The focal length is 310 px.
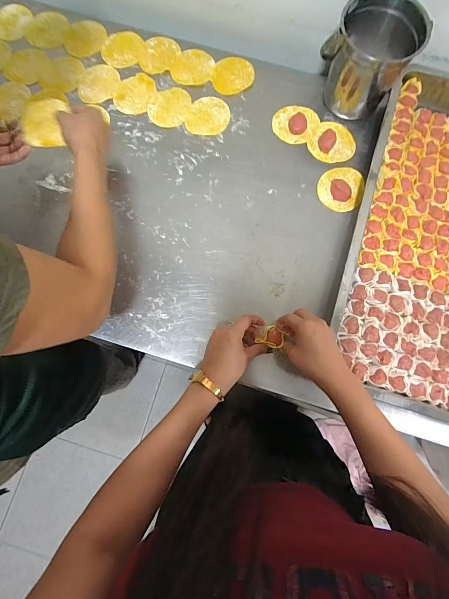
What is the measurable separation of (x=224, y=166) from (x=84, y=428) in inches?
40.83

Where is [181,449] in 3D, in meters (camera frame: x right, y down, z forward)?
(-0.051, 0.179, 0.369)

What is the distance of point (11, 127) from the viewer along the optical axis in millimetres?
495

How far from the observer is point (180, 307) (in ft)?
1.666

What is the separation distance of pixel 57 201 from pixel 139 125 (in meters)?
0.204

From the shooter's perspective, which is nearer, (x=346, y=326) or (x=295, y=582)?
(x=295, y=582)

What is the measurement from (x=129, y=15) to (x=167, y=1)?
8.1 centimetres

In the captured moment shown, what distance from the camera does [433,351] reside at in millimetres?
467

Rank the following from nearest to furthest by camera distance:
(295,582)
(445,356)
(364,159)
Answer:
(295,582), (445,356), (364,159)

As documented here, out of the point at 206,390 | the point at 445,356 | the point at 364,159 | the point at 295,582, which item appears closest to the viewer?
the point at 295,582

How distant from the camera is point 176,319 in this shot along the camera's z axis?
19.87 inches

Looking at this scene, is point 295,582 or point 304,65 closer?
point 295,582

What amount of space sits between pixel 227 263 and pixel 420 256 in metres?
0.311

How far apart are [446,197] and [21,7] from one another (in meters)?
0.873

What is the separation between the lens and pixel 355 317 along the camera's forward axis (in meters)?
0.476

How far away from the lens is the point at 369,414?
0.351 meters

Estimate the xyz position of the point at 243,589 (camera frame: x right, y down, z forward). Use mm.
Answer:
(10, 155, 165)

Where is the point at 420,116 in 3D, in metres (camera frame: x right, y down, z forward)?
(0.343, -0.320, 0.540)

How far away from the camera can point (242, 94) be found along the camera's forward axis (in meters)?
0.584

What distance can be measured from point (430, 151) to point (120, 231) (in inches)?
21.65

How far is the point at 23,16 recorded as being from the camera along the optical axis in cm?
60.3

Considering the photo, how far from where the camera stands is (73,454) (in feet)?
3.628

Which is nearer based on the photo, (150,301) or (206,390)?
(206,390)
